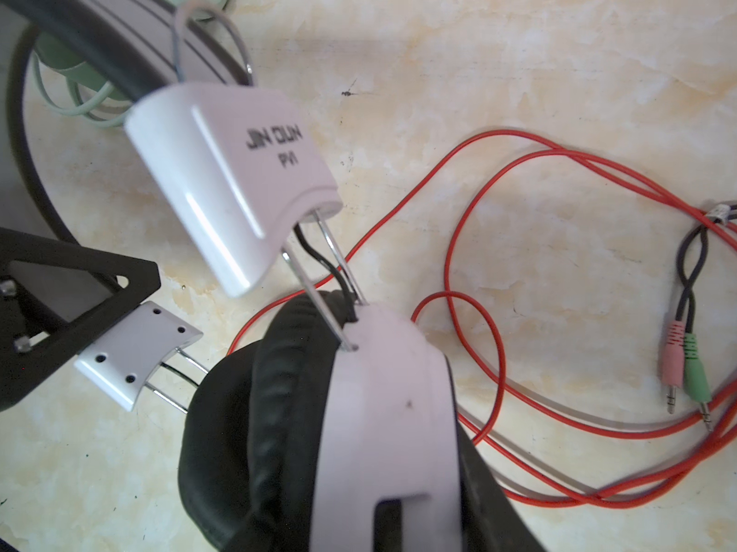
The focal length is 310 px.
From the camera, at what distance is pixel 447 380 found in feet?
0.267

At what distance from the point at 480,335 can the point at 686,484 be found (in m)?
0.128

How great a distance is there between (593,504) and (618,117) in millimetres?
228

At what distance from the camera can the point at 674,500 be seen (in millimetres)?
169

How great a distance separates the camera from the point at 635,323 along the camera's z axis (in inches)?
7.20

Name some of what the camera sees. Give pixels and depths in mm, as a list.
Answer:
- plugs (691, 364): 168 mm

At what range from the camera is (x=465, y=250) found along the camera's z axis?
0.215 metres

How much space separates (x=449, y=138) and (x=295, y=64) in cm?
15.8

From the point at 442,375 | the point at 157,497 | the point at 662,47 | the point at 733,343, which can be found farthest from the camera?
the point at 157,497

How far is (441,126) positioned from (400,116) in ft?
0.111

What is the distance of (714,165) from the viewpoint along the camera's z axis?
182 millimetres

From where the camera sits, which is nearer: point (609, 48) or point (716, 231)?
point (716, 231)

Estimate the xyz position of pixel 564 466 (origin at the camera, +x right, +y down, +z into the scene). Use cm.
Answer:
(11.7, 10.5, 18.4)

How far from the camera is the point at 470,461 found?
75 mm

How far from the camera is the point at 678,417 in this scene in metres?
0.173

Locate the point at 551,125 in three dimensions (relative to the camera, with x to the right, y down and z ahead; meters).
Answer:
(0.130, -0.100, 0.210)

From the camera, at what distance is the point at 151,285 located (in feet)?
0.607

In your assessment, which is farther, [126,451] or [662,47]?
[126,451]
